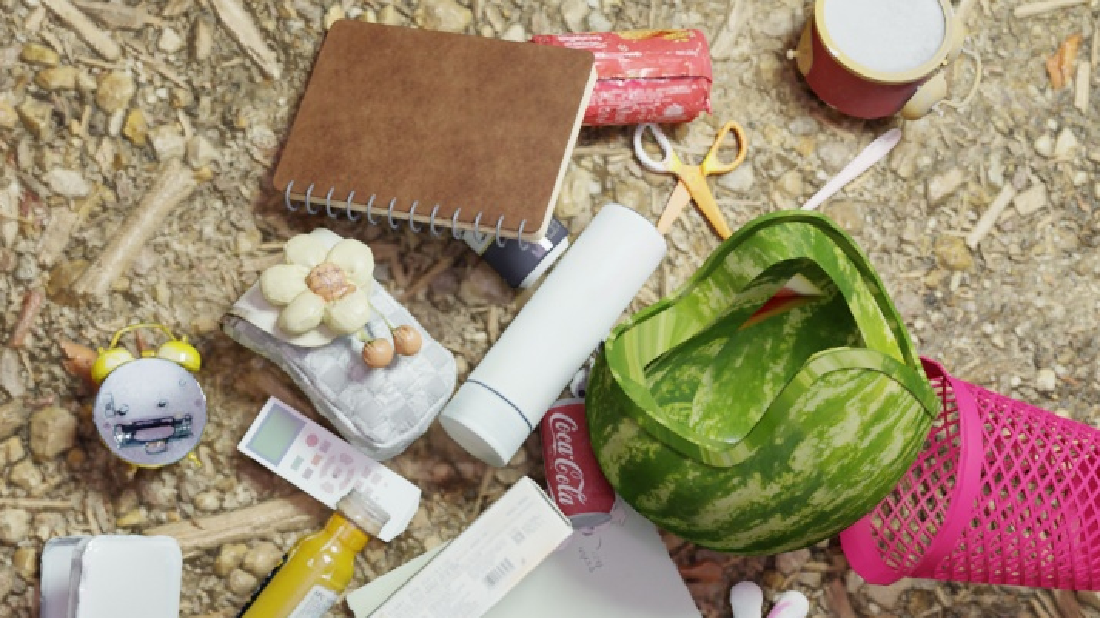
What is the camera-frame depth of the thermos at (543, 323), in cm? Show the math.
Opposite edges: (645, 218), (464, 449)
True size across the view ≈ 23.4 cm
Size in pixels = √((645 - 464)² + (449 - 218)²) = 293 px
Focal length ≈ 1410 px
Distance = focal length × true size / size in pixels = 1410 × 23.4 / 293 = 112.6 cm
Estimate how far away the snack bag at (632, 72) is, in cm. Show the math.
Opposite edges: (530, 40), (702, 32)
True size across the view ≈ 13.9 cm
Size in pixels = √((702 - 530)² + (40 - 32)²) = 172 px
Distance = focal length × true size / size in pixels = 1410 × 13.9 / 172 = 113.9 cm
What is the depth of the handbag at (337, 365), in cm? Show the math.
Opposite edges: (257, 280), (425, 430)
True size across the view ≈ 17.2 cm
Size in pixels = √((425 - 257)² + (430 - 280)²) = 225 px
Distance = focal length × true size / size in pixels = 1410 × 17.2 / 225 = 107.8 cm
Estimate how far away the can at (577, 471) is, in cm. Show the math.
Opposite edges: (552, 406), (594, 525)
True size across the view ≈ 10.1 cm
Size in pixels = √((594 - 552)² + (525 - 406)²) = 126 px
Distance = focal length × true size / size in pixels = 1410 × 10.1 / 126 = 113.0 cm
